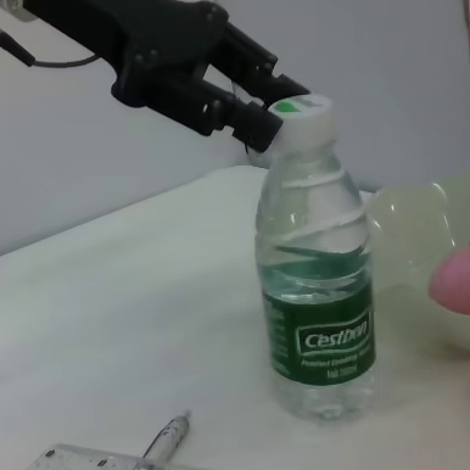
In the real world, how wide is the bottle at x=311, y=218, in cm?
Somewhere near 5.6 centimetres.
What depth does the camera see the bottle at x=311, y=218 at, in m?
It's about 0.374 metres away.
